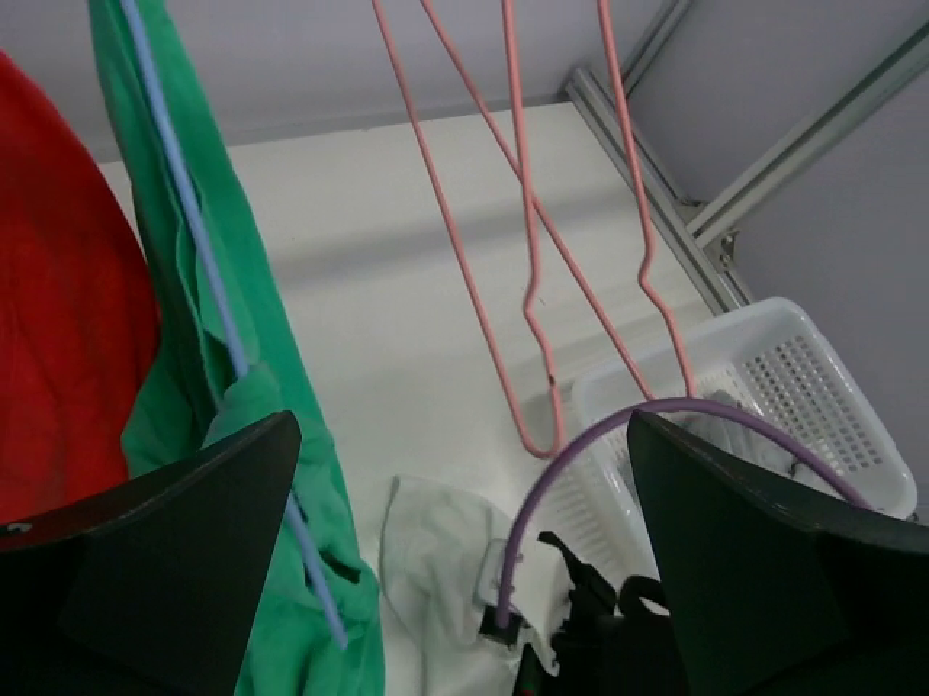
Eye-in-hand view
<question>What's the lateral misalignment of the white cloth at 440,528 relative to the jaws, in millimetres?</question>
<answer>24 mm left to line up with the white cloth at 440,528.</answer>
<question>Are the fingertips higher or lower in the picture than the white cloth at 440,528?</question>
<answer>The fingertips are higher in the picture.</answer>
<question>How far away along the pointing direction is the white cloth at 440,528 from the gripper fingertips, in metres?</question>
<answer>Close to 0.13 m.</answer>
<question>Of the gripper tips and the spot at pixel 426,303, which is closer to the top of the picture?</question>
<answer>The spot at pixel 426,303 is closer to the top edge than the gripper tips.</answer>
